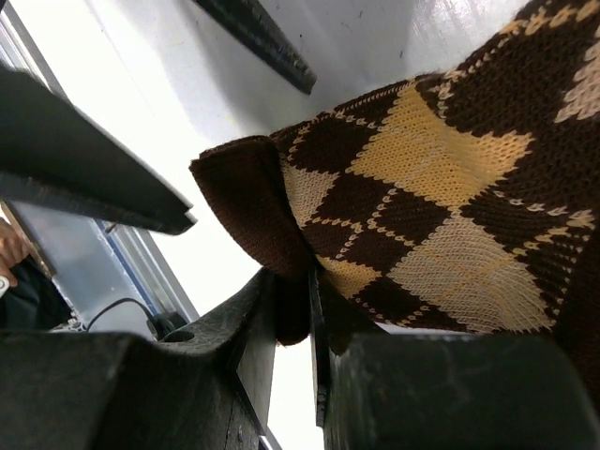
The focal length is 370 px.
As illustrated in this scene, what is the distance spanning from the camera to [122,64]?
185mm

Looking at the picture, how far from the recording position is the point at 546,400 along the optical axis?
30 millimetres

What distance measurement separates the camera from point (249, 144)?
0.115 meters

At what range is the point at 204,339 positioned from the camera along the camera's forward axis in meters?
0.073

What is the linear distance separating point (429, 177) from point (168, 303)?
0.262 m

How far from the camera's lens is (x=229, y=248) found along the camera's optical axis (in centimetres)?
19.7

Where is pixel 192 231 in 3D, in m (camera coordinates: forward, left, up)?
(0.217, 0.068, -0.005)

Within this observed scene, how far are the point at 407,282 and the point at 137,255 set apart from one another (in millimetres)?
248

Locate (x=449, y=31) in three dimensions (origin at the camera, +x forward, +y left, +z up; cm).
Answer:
(8.4, -3.3, 4.4)

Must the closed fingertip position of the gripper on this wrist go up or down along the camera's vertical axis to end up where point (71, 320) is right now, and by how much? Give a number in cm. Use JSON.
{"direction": "down", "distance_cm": 16.5}

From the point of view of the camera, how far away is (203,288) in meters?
0.243

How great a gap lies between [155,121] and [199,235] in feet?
0.218

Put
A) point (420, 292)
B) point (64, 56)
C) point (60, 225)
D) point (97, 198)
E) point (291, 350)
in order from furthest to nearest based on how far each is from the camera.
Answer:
1. point (60, 225)
2. point (64, 56)
3. point (291, 350)
4. point (420, 292)
5. point (97, 198)

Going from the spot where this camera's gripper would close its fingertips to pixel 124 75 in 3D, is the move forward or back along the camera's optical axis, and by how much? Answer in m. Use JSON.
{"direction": "forward", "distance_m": 0.040}

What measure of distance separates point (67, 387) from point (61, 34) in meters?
0.254

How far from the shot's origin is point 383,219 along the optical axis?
0.355 ft

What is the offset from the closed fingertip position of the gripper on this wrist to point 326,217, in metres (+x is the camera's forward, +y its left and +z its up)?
(-0.033, -0.011, 0.020)

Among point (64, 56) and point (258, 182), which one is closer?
point (258, 182)

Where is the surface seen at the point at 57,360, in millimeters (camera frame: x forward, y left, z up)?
(33, 22, -12)

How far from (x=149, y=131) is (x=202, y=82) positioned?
0.064 m

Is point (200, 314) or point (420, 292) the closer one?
point (420, 292)

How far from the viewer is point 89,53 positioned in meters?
0.203

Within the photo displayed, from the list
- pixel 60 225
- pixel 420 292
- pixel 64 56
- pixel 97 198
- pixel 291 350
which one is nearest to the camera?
pixel 97 198

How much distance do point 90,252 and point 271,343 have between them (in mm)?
338

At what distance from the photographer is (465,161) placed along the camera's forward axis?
0.295 ft

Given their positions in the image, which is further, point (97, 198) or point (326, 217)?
point (326, 217)

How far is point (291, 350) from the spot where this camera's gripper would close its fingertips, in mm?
74
